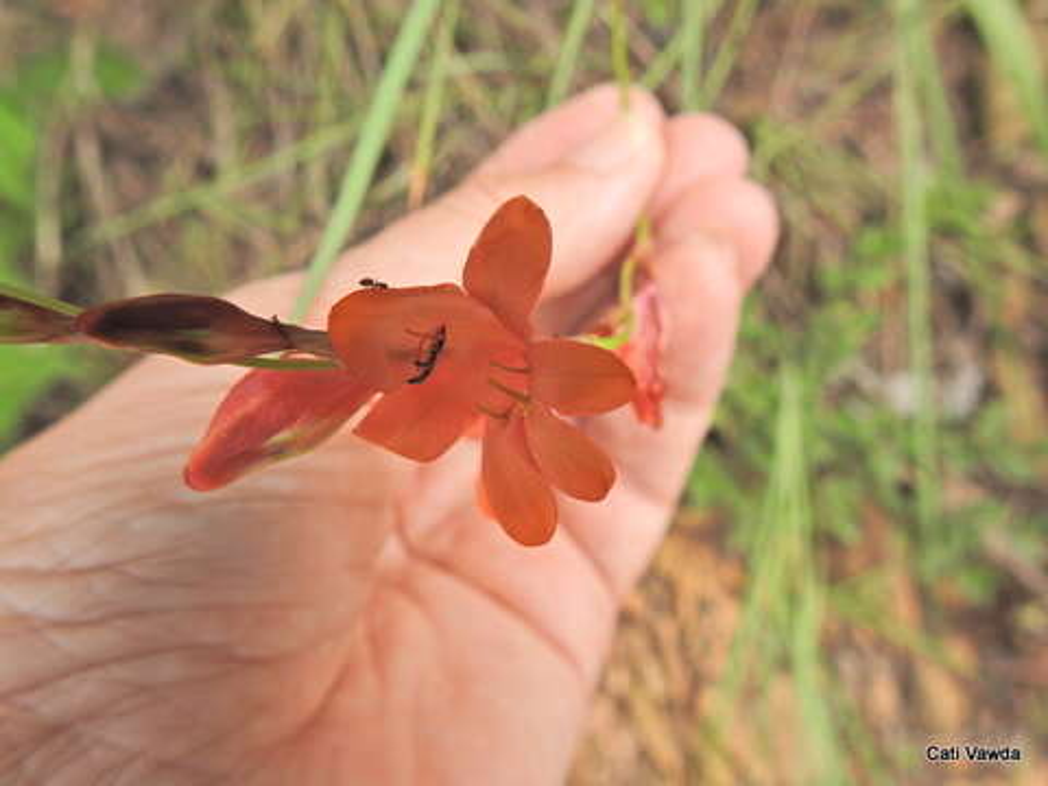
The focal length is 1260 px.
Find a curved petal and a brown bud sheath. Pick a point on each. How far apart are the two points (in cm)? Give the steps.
Curved petal: pixel (413, 335), depth ≈ 14.8 cm
Brown bud sheath: pixel (184, 328), depth ≈ 11.8 cm
Offset in the image plane ≈ 1.9 cm
Depth offset = 14.8 - 11.8 = 3.0 cm
Distance = √(offset in the image plane² + depth offset²) = √(1.9² + 3.0²) = 3.6 cm
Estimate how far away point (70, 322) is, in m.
0.114
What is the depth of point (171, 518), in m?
0.221
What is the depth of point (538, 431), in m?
0.154
